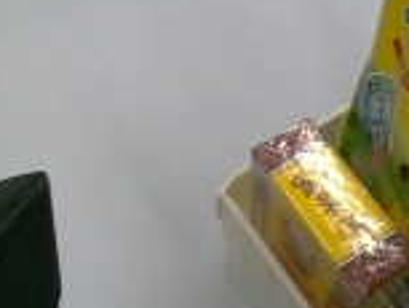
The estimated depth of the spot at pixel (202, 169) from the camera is 12.9 in.
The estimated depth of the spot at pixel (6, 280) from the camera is 3.1 in.
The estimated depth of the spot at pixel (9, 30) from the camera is 15.0 in.
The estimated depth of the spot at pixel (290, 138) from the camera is 7.5 in.
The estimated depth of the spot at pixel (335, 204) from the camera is 7.0 in.
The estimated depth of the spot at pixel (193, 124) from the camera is 13.5 in.
